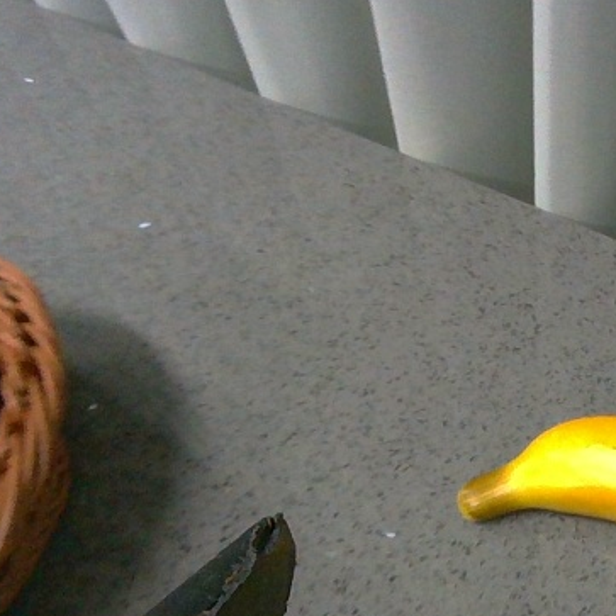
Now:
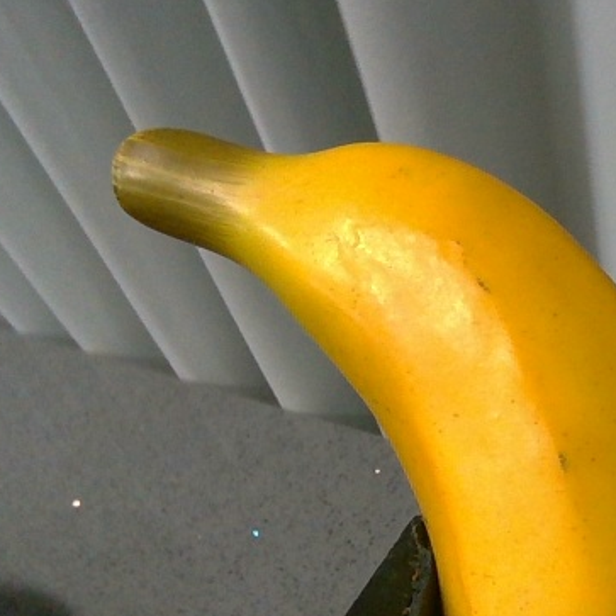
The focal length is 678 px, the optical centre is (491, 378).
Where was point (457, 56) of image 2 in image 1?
out of view
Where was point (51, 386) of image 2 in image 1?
[94, 78]
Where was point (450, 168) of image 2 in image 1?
moved
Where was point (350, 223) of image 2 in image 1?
moved
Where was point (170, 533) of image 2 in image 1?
[273, 280]
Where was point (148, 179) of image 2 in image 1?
moved
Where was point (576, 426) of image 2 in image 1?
moved
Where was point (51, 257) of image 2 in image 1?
out of view
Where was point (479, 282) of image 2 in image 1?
moved
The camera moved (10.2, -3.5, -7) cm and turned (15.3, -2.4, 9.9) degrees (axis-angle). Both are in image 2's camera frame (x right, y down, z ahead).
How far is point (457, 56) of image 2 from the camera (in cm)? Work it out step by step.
Match in image 1: out of view, so can't triangulate
Depth ≈ 26.0 cm
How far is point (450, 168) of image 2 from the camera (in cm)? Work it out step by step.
Match in image 1: it moved, so can't triangulate
Depth ≈ 8.9 cm
